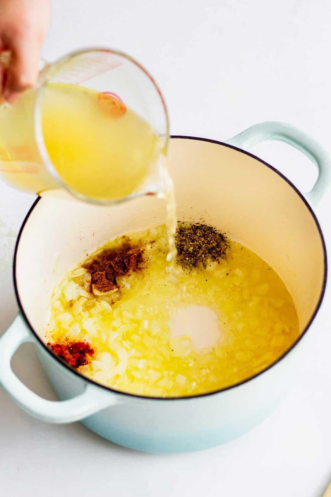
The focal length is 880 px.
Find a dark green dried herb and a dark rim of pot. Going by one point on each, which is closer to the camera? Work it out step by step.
Dark green dried herb: pixel (199, 244), depth ≈ 78.4 cm
Dark rim of pot: pixel (206, 393), depth ≈ 56.4 cm
Depths: 56.4 < 78.4
Closer to the camera: dark rim of pot
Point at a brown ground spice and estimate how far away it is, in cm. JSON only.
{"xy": [112, 267], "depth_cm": 77.7}
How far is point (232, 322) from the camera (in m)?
0.75
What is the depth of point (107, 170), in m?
0.60
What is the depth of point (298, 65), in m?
0.91
